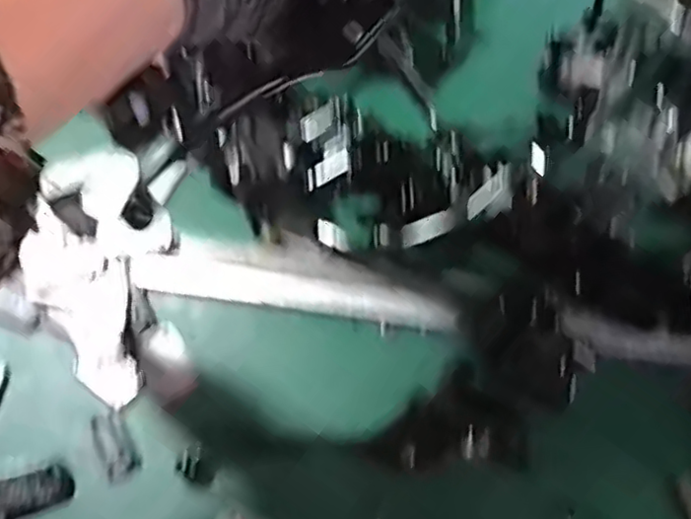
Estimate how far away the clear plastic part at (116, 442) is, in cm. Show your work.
Edges: (100, 413), (127, 477)
Real span ≈ 4.6 cm
Span in the image = sqrt((127 - 100)^2 + (477 - 413)^2) = 69 px
Focal length ≈ 650 px
Distance from the camera = focal length * real span / span in the image = 650 * 4.6 / 69 = 43.3 cm
